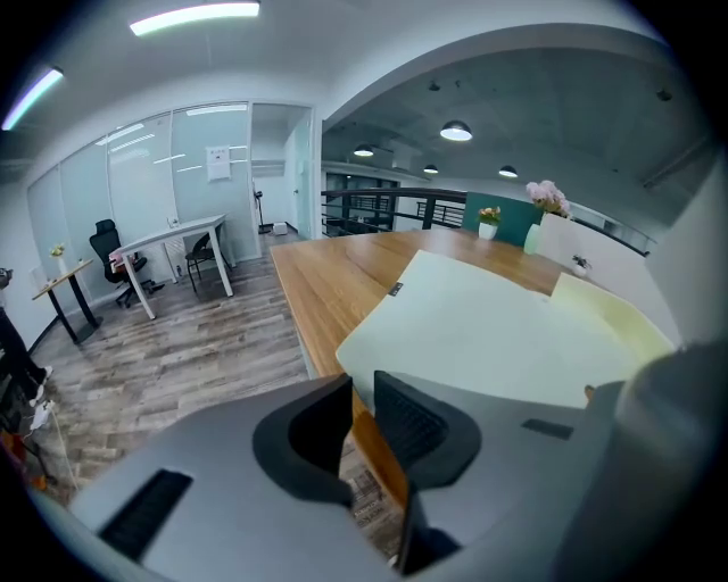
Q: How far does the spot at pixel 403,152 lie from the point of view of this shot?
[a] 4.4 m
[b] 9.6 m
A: a
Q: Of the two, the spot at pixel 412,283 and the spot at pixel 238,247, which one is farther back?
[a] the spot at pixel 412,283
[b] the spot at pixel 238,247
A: b
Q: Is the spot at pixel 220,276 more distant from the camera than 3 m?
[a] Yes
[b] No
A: b
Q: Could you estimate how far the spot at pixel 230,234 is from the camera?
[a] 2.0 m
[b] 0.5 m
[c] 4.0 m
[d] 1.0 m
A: a
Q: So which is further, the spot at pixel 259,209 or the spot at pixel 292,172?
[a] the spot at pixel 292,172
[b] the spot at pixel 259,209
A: b
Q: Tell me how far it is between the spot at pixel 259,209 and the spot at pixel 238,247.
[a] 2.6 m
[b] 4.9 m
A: a
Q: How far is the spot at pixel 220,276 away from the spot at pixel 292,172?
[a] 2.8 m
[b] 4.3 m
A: a
